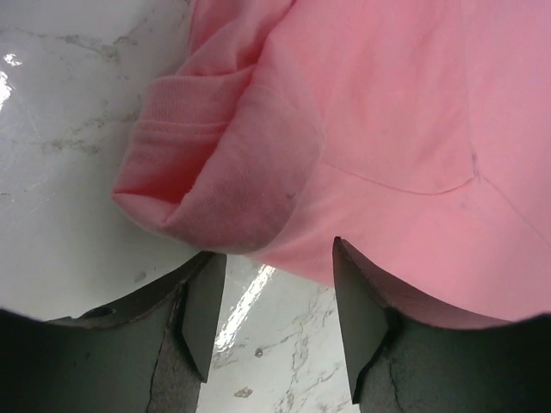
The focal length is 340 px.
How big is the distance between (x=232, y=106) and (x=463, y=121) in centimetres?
16.1

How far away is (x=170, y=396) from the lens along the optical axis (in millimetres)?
77

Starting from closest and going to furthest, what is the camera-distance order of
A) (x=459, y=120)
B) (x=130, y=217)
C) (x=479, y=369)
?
(x=479, y=369)
(x=130, y=217)
(x=459, y=120)

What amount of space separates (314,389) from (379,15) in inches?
8.38

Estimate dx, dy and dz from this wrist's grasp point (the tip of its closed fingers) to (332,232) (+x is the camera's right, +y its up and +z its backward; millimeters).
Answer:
(29, 5, -30)

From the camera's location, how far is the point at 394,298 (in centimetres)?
8.4

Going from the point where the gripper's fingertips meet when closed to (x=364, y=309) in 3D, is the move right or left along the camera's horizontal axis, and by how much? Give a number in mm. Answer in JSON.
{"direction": "right", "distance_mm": 24}

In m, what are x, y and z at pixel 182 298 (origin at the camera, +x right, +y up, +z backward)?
(-0.025, -0.023, -0.086)

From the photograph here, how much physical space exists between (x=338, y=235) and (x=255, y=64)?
3.92 inches

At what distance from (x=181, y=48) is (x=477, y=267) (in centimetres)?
26.3

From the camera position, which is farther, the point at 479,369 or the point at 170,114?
the point at 170,114

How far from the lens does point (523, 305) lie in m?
0.328

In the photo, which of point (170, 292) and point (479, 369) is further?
point (170, 292)

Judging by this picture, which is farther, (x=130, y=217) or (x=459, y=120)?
(x=459, y=120)

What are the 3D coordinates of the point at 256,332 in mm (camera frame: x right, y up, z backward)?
(-13, -65, -176)

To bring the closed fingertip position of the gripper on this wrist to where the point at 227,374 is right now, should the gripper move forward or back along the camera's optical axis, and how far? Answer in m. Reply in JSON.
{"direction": "forward", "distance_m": 0.026}

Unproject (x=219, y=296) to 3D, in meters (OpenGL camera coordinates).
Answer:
(-0.024, -0.035, -0.132)

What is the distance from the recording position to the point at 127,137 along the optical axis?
0.402ft

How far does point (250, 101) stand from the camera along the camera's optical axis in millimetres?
112

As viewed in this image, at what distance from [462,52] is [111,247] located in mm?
209

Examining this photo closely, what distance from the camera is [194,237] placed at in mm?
106

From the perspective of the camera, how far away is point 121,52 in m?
0.114

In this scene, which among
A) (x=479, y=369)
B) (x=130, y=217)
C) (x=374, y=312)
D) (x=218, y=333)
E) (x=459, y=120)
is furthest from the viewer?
(x=459, y=120)

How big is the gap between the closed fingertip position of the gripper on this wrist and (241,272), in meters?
0.024

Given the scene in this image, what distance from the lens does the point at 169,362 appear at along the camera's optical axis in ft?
0.246

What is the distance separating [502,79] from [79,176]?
24.9cm

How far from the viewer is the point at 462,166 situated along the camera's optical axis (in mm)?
221
